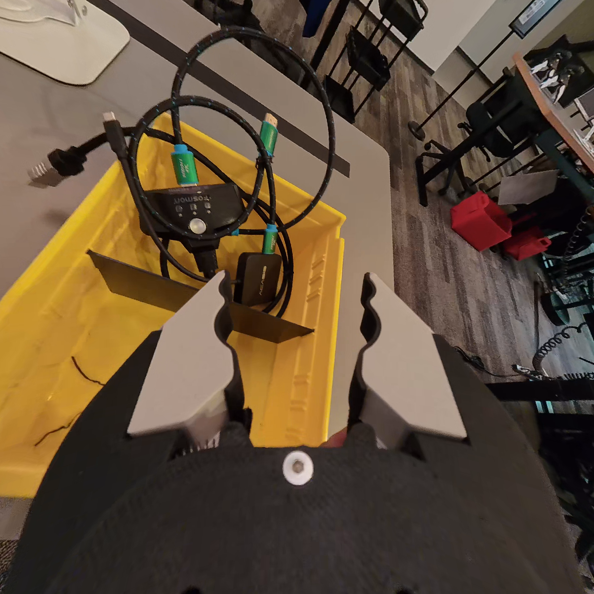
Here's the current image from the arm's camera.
[request] Determine the distance from pixel (95, 243) to pixel (395, 430). In metres, please. Tell me briefly.
[reply] approx 0.23 m
[request] Between pixel (395, 430) and pixel (95, 243), which is further from where the shot was taken? Answer in a sentence.
[reply] Pixel (95, 243) is farther.
[request] Say how much deeper pixel (510, 246) sits than pixel (417, 417). In metres, please. Tell me briefly.
[reply] 2.54 m, approximately.
[request] If I'm looking through this camera, how far away is pixel (127, 130) in metres? Tell me briefly.
[reply] 0.20 m or so.
[request] Is pixel (525, 273) nearer to the point the photo was taken from than pixel (104, 417)?
[reply] no
[request] How far do you reckon pixel (510, 246) is from pixel (417, 417) in metres? Answer in a sentence.
[reply] It comes to 3.40 m.
[request] What is the distance between pixel (104, 417) and pixel (525, 273), measured point to point in metres? Tell me briefly.
[reply] Around 3.74 m.
